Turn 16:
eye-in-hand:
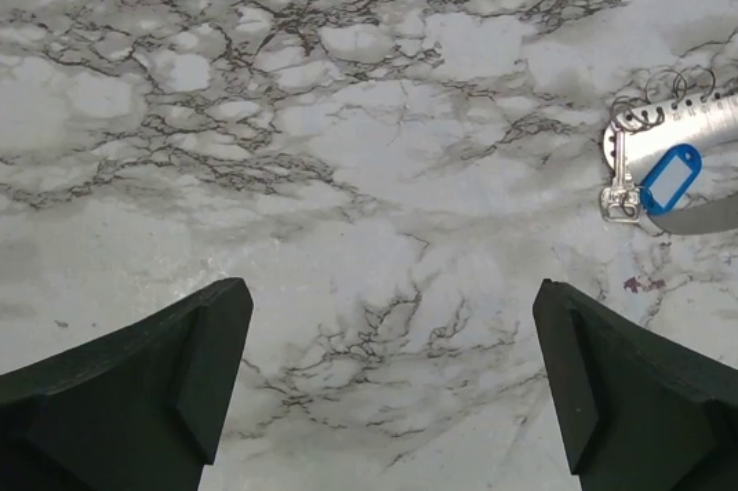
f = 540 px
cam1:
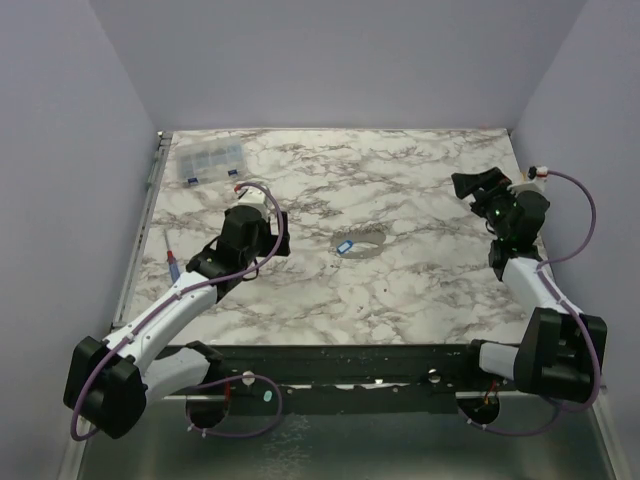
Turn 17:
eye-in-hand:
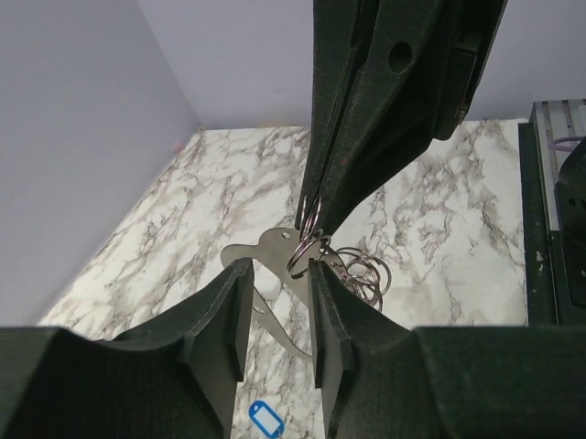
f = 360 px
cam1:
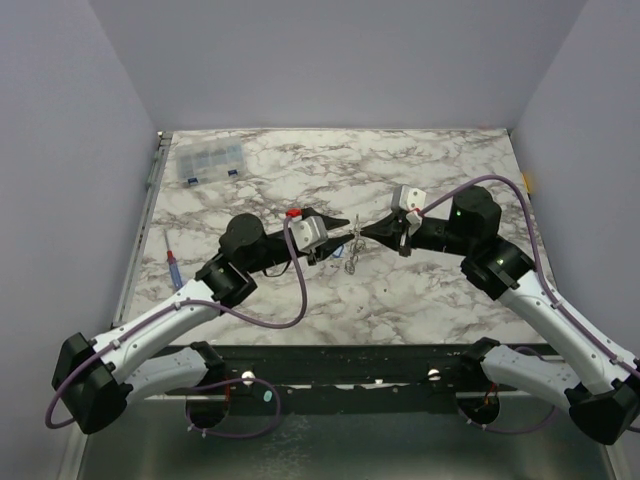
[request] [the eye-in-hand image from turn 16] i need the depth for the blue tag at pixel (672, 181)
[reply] about 31.2 cm
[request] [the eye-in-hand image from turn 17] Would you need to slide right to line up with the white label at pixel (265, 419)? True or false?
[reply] false
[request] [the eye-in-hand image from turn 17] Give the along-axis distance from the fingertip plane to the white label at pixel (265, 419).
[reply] about 0.6 cm
